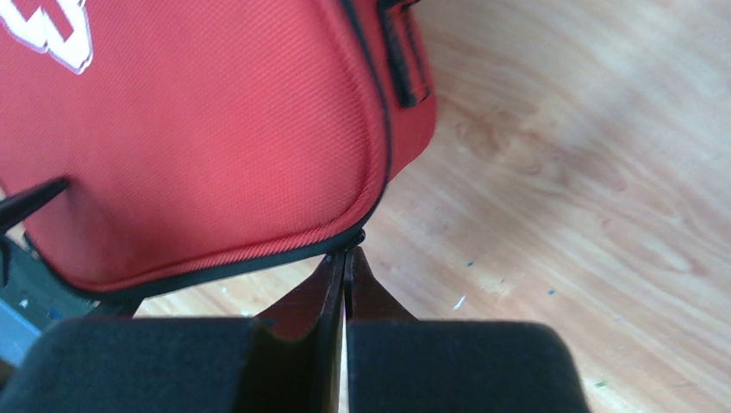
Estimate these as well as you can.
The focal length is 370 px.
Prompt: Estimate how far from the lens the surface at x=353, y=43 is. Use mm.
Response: 103

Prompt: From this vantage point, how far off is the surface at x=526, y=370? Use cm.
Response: 3.0

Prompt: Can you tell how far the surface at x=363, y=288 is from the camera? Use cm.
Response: 9.5

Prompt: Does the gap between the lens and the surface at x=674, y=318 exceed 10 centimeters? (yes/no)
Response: Yes

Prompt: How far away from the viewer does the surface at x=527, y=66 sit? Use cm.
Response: 16.9

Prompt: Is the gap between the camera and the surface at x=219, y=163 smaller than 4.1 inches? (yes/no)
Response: No

